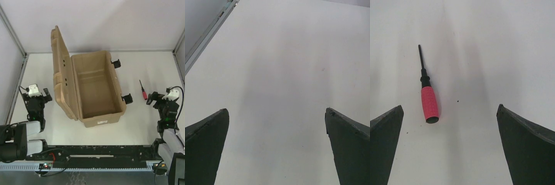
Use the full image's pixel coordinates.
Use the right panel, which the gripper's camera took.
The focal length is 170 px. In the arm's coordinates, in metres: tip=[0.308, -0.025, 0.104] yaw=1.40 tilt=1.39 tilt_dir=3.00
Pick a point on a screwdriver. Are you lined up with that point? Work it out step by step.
Screwdriver: at (428, 101)
Going straight down, the gripper lands at: (463, 136)
Gap right in the image ≈ -0.044 m
Gap up in the image ≈ 0.046 m
Image right, in the arm's axes = (cos(yaw), sin(yaw)) = (cos(1.40), sin(1.40)) = (0.170, 0.985)
Image up, in the arm's axes = (-sin(yaw), cos(yaw)) = (-0.985, 0.170)
Move = gap right · image right + gap up · image up = -0.044 · (0.170, 0.985) + 0.046 · (-0.985, 0.170) = (-0.053, -0.036) m
New position = tip + move = (0.308, -0.025) + (-0.053, -0.036) = (0.255, -0.061) m
Distance to move = √((-0.053)² + (-0.036)²) = 0.064 m
Lined up (within 0.02 m)? 0.064 ≥ 0.02, so no
